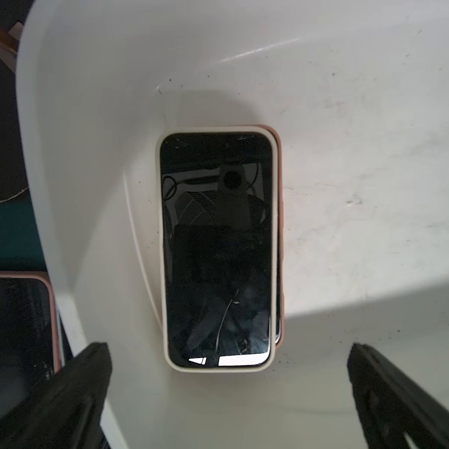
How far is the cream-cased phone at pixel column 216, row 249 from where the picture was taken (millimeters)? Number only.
159
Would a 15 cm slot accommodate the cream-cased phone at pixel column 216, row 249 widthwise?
Yes
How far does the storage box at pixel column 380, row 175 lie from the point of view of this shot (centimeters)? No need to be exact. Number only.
19
